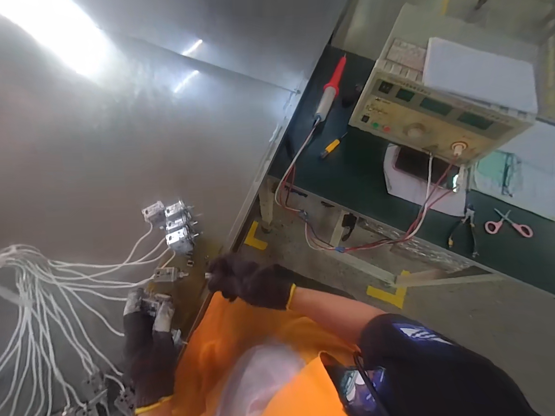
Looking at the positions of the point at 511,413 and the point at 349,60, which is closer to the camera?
the point at 511,413

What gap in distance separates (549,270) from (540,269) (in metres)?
0.01

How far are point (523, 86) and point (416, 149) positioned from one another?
211 mm

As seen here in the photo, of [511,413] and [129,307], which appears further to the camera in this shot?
[129,307]

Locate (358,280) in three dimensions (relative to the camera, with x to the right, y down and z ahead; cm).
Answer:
(43.3, 38.7, 128.2)

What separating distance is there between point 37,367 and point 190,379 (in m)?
0.26

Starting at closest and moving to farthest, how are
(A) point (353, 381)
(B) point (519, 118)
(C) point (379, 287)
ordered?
(A) point (353, 381), (B) point (519, 118), (C) point (379, 287)

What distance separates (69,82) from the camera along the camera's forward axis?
2.124 ft

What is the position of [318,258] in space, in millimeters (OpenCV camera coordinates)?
(218, 271, 1275)

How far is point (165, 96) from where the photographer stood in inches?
24.18

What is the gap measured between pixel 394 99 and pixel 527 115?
23.9cm

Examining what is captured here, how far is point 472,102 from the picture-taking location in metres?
0.48

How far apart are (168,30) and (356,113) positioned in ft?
2.06

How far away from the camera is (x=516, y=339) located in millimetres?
1059

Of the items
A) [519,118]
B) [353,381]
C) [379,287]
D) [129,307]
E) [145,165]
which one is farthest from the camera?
[379,287]

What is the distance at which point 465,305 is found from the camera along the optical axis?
119.3 cm

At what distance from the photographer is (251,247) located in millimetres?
1304

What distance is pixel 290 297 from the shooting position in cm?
39.8

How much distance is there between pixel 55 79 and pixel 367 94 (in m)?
0.83

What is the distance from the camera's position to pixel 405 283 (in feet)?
3.51

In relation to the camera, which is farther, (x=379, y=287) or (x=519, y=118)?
(x=379, y=287)

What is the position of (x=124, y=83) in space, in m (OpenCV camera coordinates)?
(-0.402, -0.325, 0.626)

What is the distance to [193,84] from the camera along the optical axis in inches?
24.89
